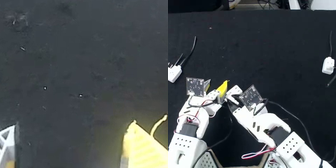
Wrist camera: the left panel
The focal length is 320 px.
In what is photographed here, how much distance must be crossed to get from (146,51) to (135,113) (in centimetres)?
6.5

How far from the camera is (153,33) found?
0.296m

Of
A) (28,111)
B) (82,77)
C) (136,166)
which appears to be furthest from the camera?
(82,77)

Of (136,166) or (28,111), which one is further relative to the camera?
(28,111)

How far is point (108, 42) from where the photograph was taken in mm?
279

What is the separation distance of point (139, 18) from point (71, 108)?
124 millimetres

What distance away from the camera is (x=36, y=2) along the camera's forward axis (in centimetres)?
29.3

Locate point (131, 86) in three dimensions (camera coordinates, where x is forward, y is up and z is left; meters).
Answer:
(0.254, -0.002, -0.036)

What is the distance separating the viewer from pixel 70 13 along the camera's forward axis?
0.293 metres

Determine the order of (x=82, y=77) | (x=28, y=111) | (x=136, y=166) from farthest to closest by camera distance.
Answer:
(x=82, y=77) > (x=28, y=111) > (x=136, y=166)

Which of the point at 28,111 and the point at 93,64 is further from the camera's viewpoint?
the point at 93,64

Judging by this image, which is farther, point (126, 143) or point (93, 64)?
point (93, 64)

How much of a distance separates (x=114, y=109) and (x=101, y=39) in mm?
71

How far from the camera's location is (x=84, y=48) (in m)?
0.269

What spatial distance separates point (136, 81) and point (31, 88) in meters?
0.082

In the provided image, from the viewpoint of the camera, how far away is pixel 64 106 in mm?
230

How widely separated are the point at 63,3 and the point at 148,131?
0.465 ft

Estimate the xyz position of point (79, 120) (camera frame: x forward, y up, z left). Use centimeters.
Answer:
(22.6, -2.5, 0.4)

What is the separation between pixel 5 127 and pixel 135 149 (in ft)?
0.403

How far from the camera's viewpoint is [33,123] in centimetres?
21.7

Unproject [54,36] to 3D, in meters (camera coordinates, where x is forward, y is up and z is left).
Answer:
(0.272, 0.040, 0.025)

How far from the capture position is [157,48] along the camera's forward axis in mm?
285

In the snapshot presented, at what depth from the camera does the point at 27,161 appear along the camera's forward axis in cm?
20.0
